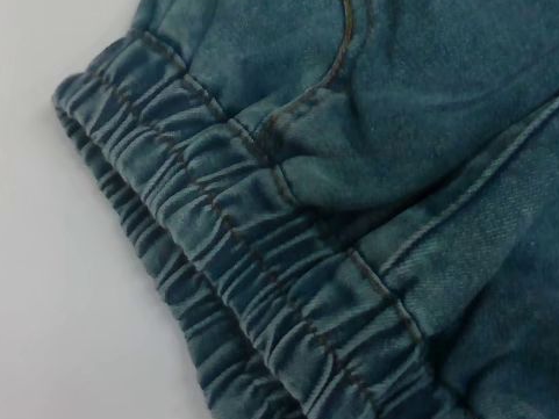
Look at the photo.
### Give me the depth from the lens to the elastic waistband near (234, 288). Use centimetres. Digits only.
24.0

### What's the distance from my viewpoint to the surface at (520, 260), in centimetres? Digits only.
23.8

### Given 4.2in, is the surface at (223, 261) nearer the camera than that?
No

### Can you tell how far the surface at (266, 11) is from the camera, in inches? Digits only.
10.6

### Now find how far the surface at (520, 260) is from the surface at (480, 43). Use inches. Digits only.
3.1

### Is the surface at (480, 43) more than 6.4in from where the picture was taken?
Yes

